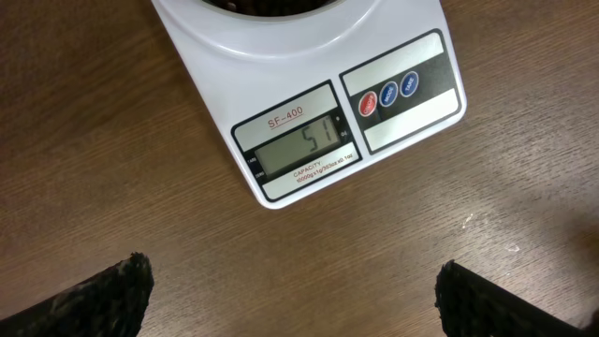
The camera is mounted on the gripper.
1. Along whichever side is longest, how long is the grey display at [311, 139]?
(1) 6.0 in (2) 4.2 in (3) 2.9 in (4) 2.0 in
4
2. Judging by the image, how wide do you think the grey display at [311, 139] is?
0.7 in
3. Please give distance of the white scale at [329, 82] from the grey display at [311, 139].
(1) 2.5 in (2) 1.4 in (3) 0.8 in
2
